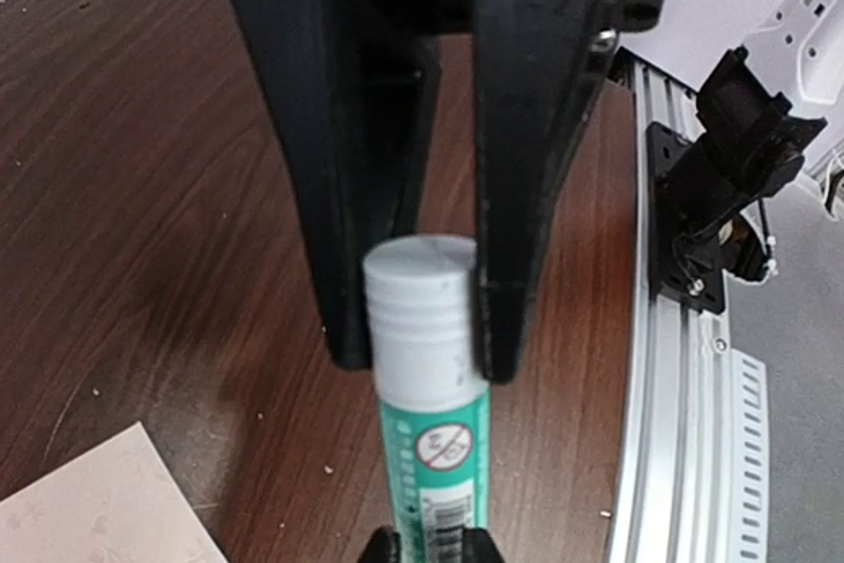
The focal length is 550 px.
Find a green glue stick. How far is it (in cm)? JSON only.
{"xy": [432, 390], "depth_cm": 8.0}
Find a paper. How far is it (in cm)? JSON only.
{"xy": [99, 552], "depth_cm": 18.8}
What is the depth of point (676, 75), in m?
0.555
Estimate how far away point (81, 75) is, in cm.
32.0
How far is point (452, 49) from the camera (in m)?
0.452
